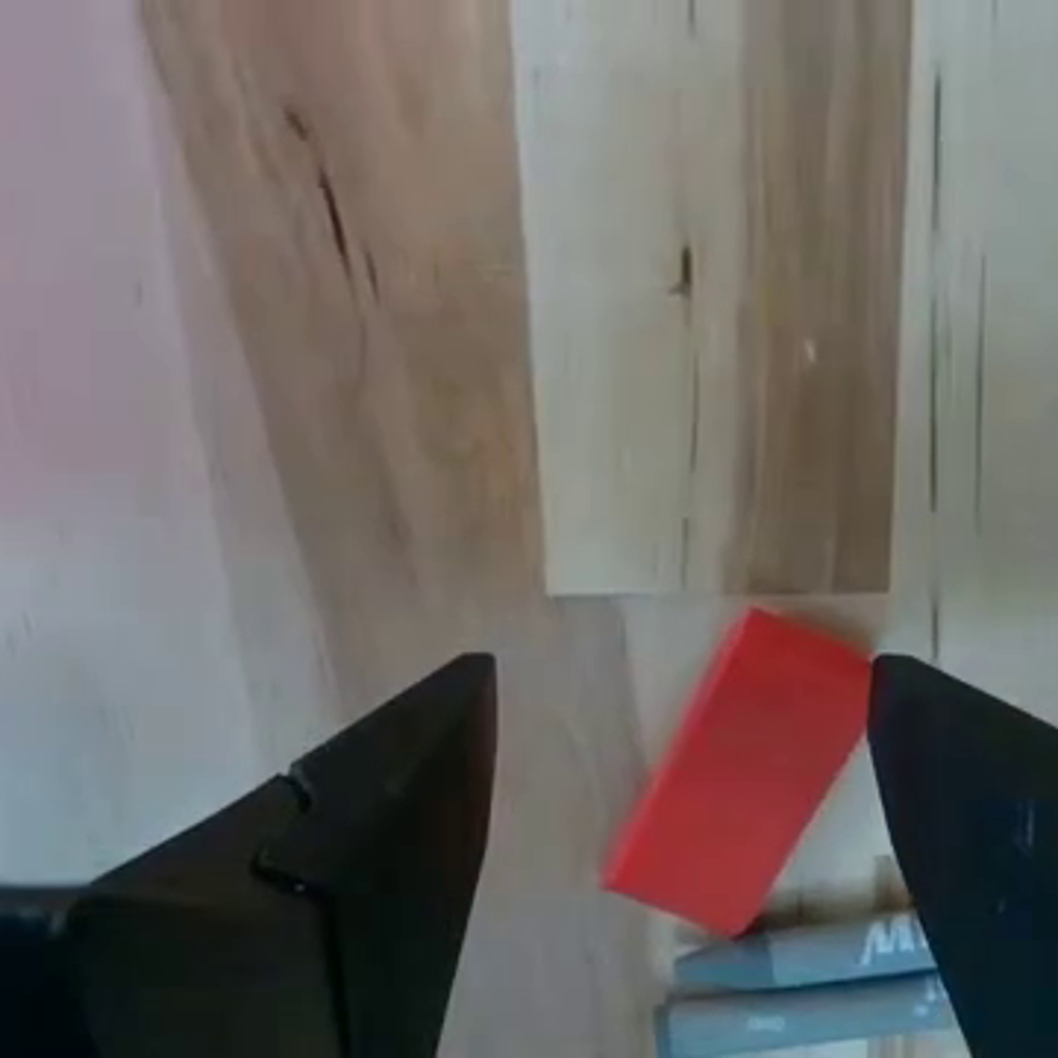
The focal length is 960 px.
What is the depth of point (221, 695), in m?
0.136
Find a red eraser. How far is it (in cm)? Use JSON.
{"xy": [774, 721], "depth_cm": 12.4}
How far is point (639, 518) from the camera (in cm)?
12.2
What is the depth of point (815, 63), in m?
0.105
